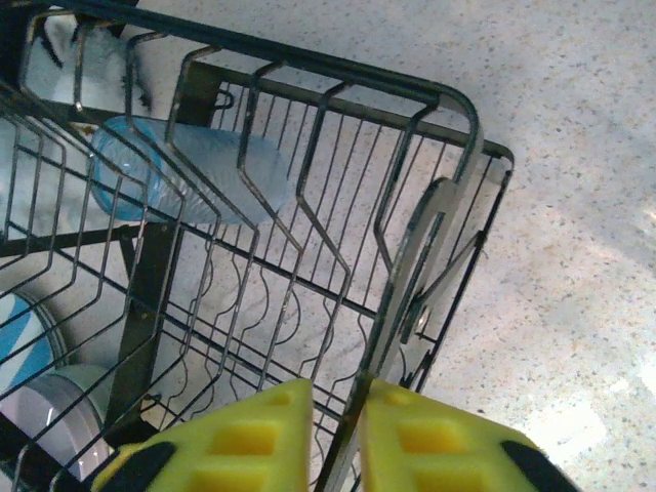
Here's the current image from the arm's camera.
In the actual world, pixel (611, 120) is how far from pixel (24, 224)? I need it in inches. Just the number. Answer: 20.7
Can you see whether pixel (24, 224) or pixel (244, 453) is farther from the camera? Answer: pixel (24, 224)
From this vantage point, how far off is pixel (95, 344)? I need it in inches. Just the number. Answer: 21.3
